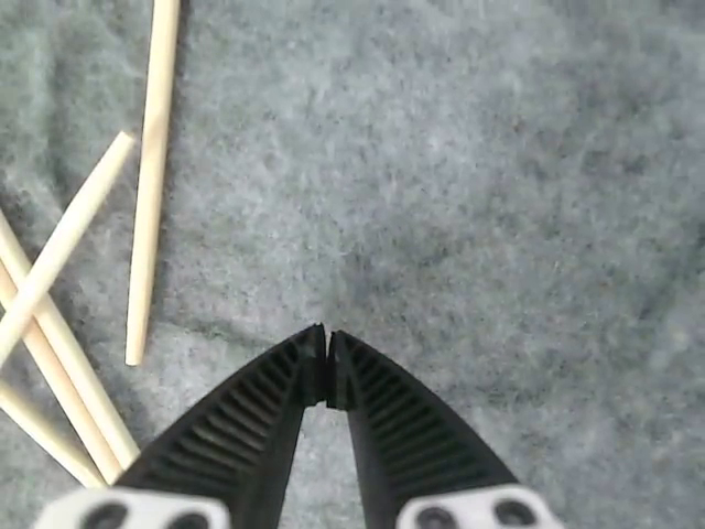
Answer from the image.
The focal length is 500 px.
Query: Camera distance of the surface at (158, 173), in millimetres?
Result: Roughly 127 mm
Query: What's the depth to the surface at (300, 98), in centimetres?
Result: Roughly 12 cm
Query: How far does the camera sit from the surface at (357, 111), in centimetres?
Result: Roughly 12 cm
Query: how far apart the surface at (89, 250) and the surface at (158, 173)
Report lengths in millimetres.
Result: Roughly 29 mm
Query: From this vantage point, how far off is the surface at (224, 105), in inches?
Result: Roughly 5 in
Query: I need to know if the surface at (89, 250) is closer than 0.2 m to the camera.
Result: Yes
